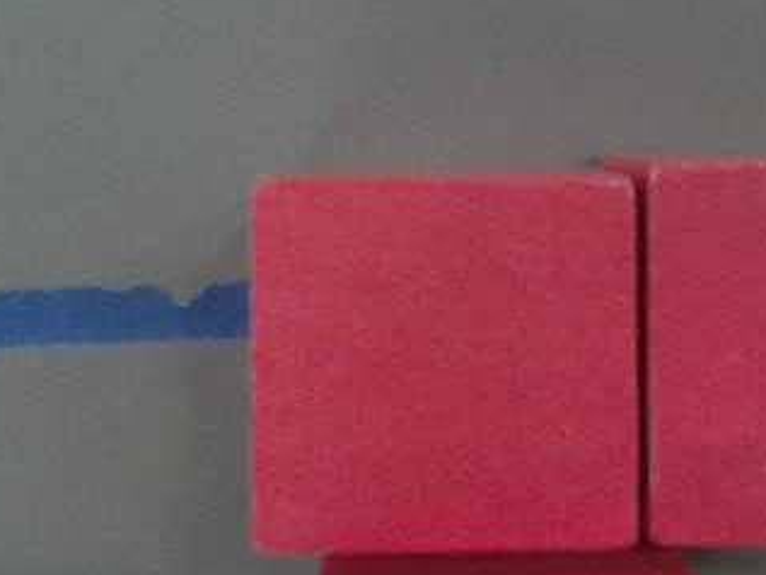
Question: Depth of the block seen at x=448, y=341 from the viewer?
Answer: 14.7 cm

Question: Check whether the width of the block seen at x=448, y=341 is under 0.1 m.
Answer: yes

